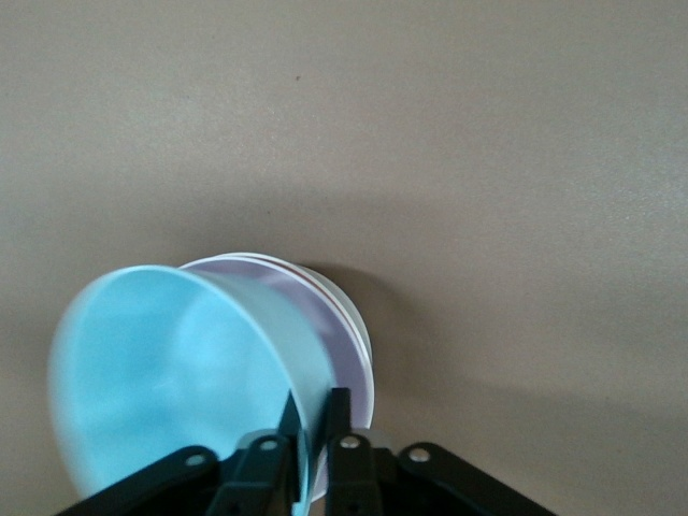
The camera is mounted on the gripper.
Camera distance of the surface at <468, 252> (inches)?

Estimated at 7.9 in.

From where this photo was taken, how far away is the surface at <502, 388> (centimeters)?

It's about 20.1 cm away.

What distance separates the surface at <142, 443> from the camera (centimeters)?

Maybe 17.7 cm.

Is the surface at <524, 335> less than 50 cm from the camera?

Yes.

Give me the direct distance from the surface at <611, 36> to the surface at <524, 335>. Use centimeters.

My estimate is 13.6 cm.

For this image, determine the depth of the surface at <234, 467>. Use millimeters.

109 mm or so.

